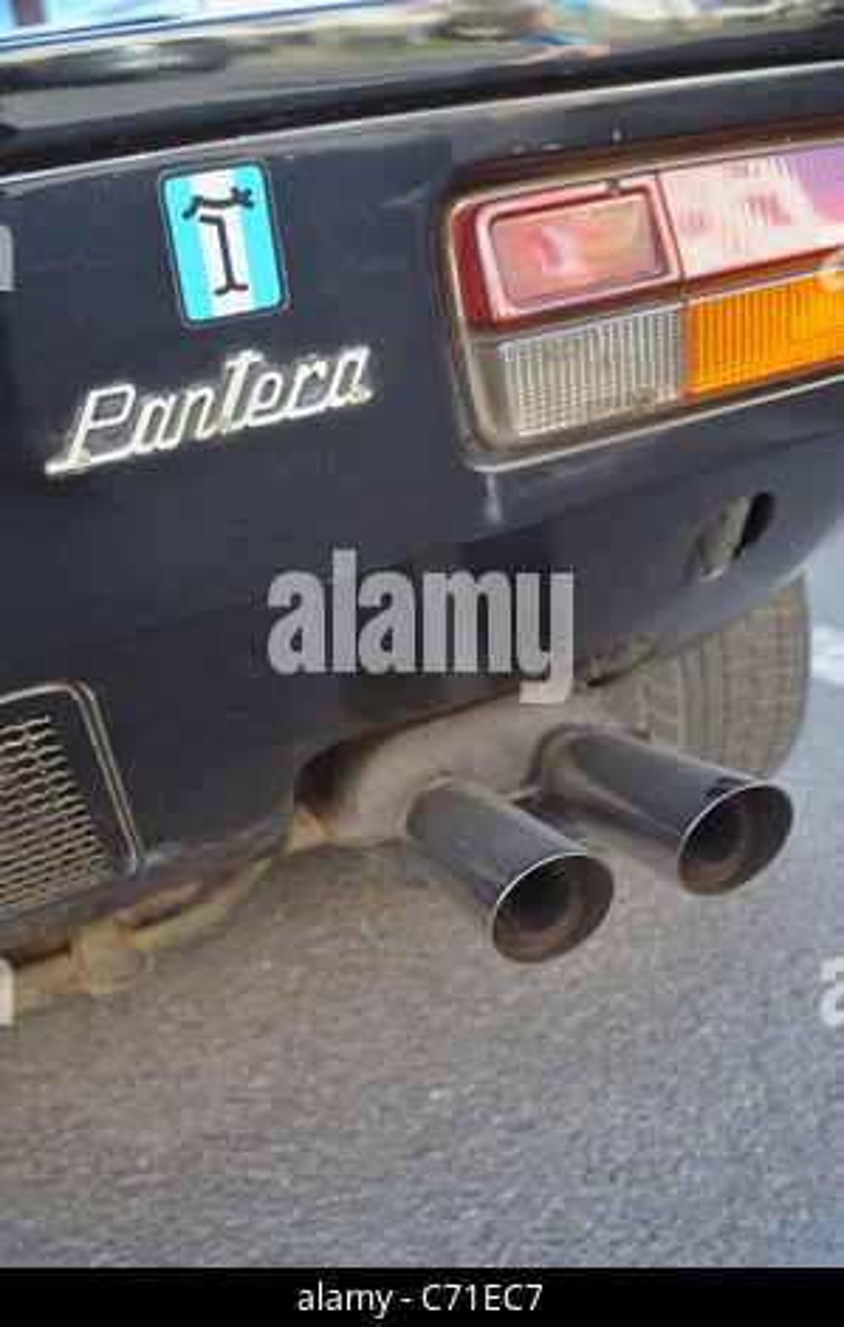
the blue and white sticker width (real): 2 inches
the chrome pantera badge estimated length: 6 inches
the blue and white sticker size along longest axis: 3 inches
greater camera distance (the exhaust system pipe at column 670, row 808, the blue and white sticker): The exhaust system pipe
